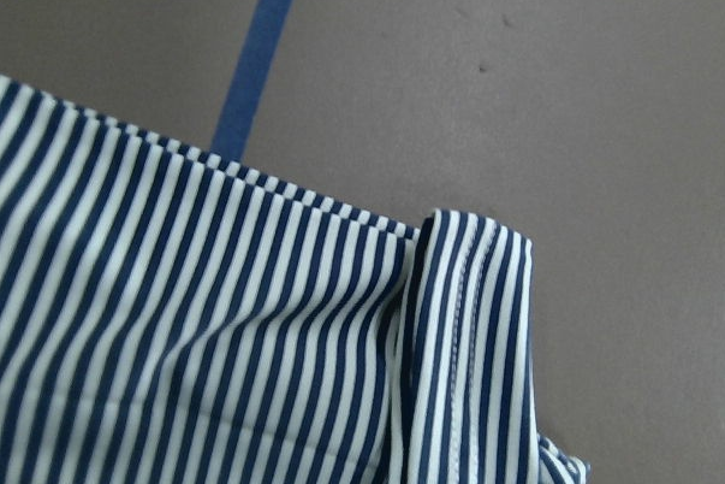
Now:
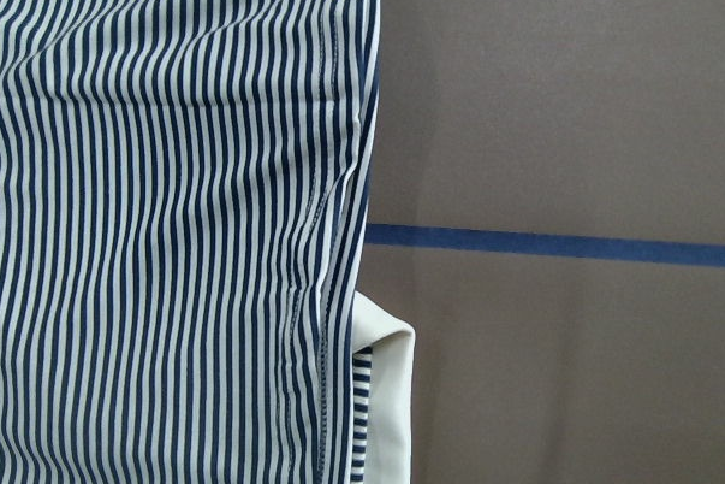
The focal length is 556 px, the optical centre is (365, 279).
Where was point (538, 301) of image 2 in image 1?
out of view
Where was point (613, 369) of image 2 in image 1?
out of view
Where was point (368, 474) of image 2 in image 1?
out of view
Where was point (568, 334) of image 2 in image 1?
out of view
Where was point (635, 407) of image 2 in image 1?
out of view
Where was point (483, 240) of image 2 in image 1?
out of view
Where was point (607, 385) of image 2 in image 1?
out of view
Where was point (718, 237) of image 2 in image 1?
out of view
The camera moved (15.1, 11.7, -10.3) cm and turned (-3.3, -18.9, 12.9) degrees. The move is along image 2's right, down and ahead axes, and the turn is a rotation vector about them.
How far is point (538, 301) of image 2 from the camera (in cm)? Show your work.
Match in image 1: out of view, so can't triangulate
Estimated depth ≈ 25.6 cm
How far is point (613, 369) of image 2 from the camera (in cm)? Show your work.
Match in image 1: out of view, so can't triangulate
Estimated depth ≈ 25.2 cm
